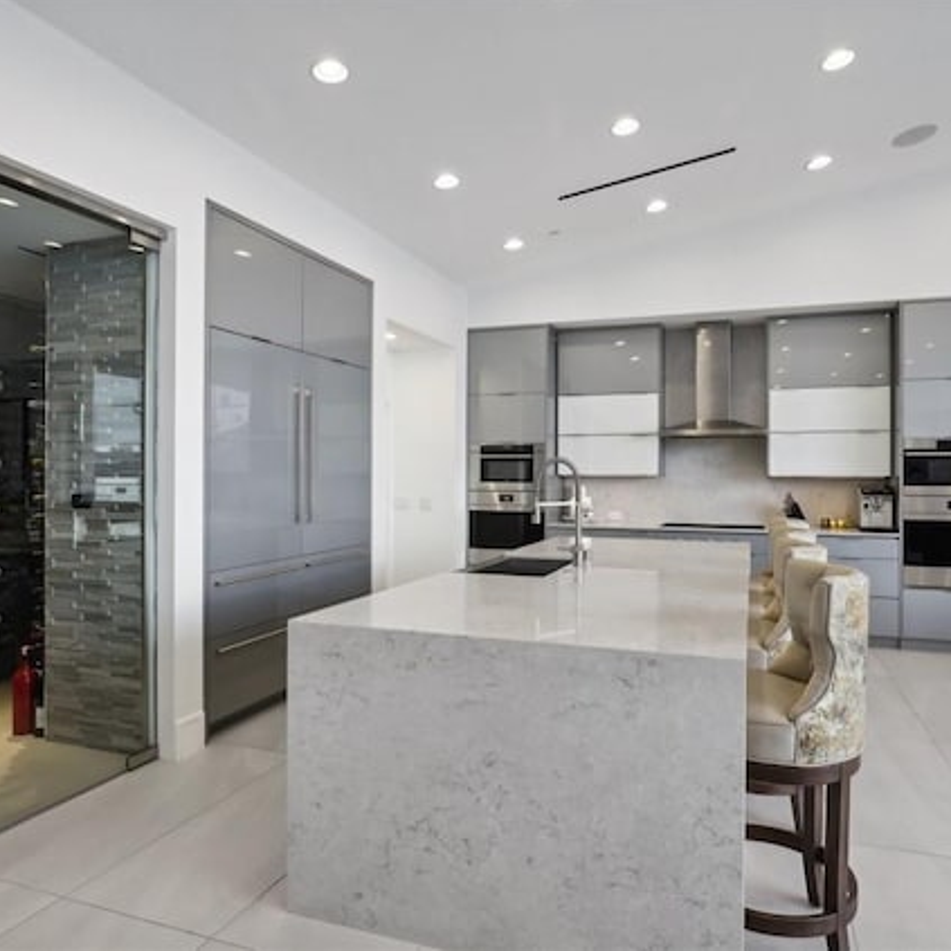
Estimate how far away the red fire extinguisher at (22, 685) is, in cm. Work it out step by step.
Edges: (23, 645), (23, 736)
Real size: about 39.1 cm
Apparent size = 736 - 645 = 91 px
Focal length: about 680 px
Distance from the camera = focal length * real size / apparent size = 680 * 39.1 / 91 = 292.2 cm
